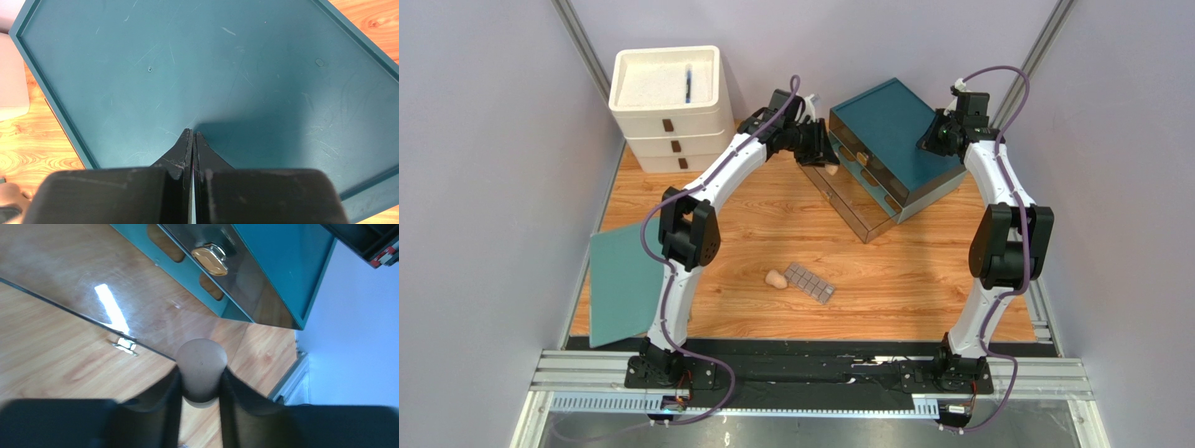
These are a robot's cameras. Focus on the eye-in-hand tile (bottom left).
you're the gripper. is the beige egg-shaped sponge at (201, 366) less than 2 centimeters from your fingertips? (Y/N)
N.

